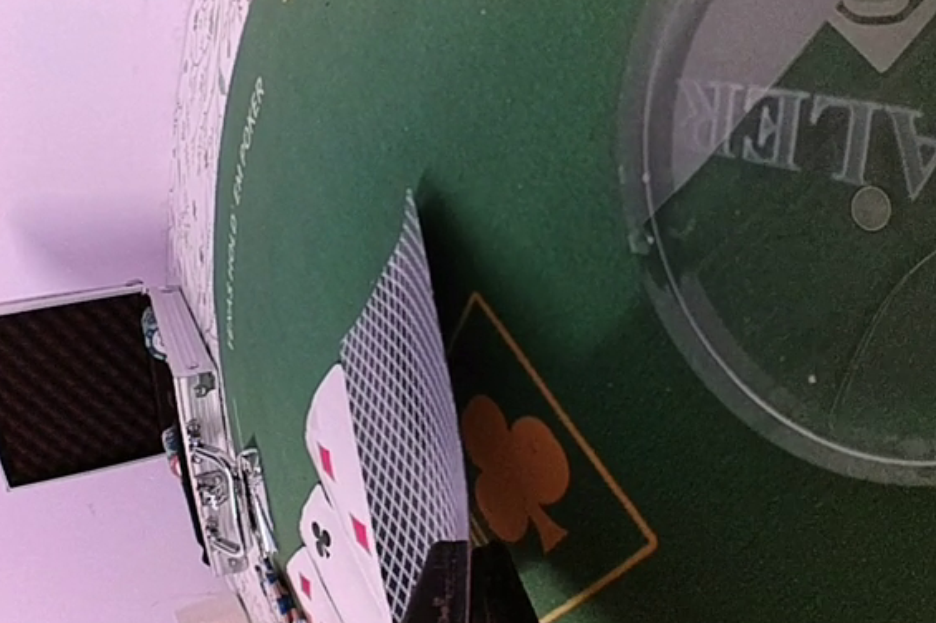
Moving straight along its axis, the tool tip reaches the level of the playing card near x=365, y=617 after 1.6 inches.
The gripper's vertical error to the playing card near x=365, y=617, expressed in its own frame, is 3.7 inches down.
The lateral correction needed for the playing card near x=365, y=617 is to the left.
